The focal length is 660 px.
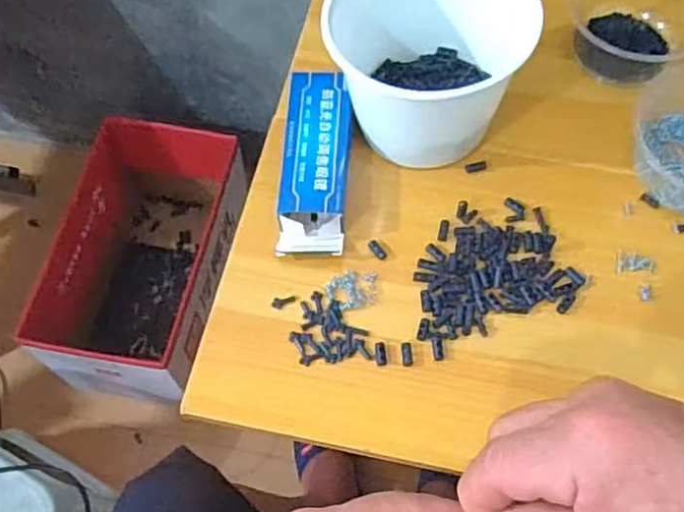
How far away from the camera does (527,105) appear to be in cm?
60.9

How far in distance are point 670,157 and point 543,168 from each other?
0.111 metres

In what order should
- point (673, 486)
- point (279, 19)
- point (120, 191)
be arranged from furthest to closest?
point (120, 191)
point (279, 19)
point (673, 486)

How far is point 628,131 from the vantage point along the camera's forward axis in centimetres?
59.6

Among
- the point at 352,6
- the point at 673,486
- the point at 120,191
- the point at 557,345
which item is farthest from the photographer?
the point at 120,191

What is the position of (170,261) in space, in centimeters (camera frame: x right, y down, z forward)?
(-29.2, 1.3, 112.3)

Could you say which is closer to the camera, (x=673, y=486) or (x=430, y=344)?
(x=673, y=486)

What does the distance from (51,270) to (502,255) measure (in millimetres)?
653

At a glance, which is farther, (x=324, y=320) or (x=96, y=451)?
(x=96, y=451)

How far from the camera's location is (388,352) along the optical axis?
0.521 m

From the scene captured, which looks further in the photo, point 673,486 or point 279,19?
point 279,19

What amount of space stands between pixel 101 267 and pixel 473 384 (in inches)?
28.36

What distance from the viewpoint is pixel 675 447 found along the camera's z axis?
0.634 feet

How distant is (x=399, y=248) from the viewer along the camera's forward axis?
1.851 ft

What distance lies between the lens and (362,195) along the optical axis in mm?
596

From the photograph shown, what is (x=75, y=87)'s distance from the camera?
3.804 ft

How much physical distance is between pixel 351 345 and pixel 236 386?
0.097 meters

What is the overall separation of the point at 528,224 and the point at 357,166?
162 millimetres

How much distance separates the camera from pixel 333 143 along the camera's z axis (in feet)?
1.916

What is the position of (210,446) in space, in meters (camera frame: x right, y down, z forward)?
(-0.200, 0.291, 0.970)

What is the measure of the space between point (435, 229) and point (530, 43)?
0.159 metres

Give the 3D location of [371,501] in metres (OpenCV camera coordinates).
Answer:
(0.012, 0.100, 0.256)

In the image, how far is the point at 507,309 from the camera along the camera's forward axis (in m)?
0.535
